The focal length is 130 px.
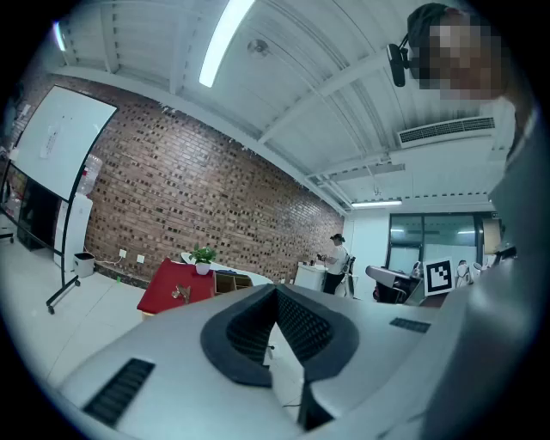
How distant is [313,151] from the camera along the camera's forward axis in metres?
3.078

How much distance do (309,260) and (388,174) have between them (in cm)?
330.2

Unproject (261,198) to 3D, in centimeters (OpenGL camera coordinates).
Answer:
(-32.8, 44.7, -284.5)

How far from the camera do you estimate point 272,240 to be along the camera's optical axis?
9.936ft

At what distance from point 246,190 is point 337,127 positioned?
2295 millimetres

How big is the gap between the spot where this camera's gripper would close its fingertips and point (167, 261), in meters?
1.255

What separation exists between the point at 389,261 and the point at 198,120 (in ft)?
22.389

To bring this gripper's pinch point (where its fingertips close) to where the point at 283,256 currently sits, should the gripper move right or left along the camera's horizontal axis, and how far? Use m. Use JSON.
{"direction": "right", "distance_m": 0.161}

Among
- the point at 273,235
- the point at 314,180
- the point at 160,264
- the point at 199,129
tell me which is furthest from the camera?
the point at 314,180

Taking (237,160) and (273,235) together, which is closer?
(237,160)

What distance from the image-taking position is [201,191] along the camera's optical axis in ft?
6.857

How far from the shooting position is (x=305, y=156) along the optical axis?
3360 millimetres

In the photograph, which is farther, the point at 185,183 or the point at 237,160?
the point at 237,160

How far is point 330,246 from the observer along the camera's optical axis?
15.294 feet

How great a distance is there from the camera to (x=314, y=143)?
278.4 centimetres

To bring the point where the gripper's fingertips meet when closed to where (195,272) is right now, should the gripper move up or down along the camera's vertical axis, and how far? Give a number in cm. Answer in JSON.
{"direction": "down", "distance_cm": 40.4}

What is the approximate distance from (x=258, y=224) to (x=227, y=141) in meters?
1.886

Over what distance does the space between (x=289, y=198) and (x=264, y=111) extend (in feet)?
6.937

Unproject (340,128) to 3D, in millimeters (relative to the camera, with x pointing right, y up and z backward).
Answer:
(1309, 1835, -2189)

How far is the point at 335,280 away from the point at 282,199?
2.534 m

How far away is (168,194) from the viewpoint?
69.29 inches

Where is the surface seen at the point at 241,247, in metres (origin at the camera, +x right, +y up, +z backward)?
(-0.699, -0.603, -2.549)

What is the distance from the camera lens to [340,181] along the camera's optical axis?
12.124 ft

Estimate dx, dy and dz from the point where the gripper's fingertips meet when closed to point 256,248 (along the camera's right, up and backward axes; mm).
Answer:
(-441, -611, -2650)

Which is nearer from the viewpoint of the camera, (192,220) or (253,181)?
(192,220)

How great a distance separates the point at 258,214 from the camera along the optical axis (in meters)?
2.785

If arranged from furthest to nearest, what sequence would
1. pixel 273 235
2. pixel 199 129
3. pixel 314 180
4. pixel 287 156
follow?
pixel 314 180 → pixel 287 156 → pixel 273 235 → pixel 199 129
